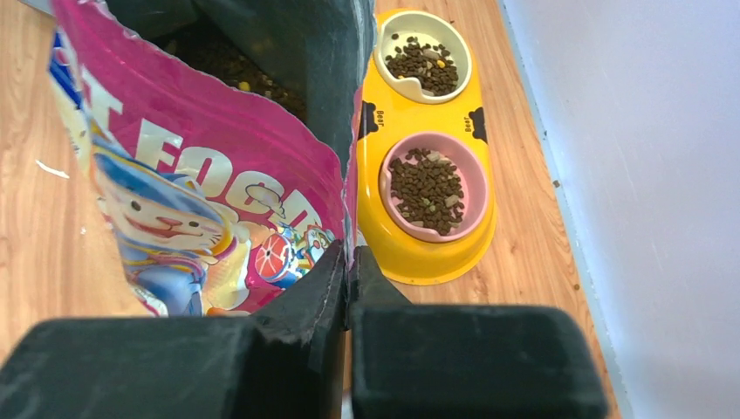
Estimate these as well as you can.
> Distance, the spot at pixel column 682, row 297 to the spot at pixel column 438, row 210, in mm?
282 millimetres
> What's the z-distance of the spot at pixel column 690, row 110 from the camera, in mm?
381 millimetres
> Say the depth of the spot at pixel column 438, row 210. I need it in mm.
430 millimetres
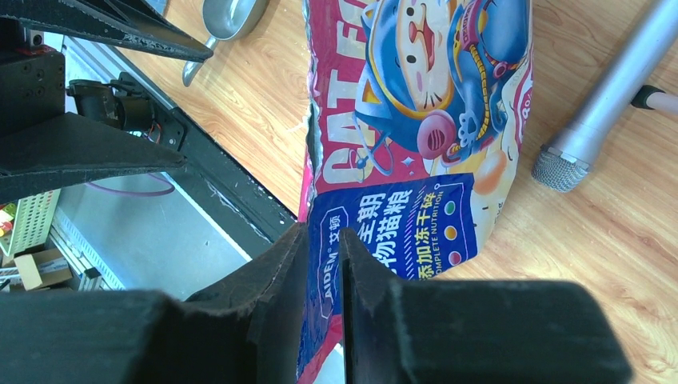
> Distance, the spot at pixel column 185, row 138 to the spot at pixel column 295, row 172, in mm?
237 millimetres
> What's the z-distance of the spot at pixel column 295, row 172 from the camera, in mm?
515 millimetres
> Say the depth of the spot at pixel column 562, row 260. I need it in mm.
371 millimetres
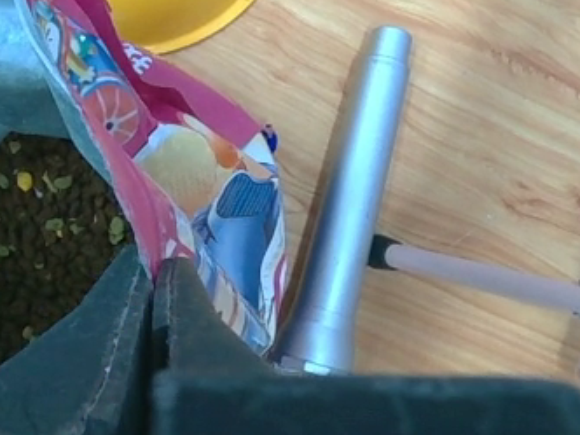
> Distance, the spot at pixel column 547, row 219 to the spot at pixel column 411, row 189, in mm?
85 millimetres
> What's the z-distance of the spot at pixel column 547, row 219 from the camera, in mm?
479 millimetres
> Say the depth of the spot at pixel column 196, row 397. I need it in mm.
34 millimetres
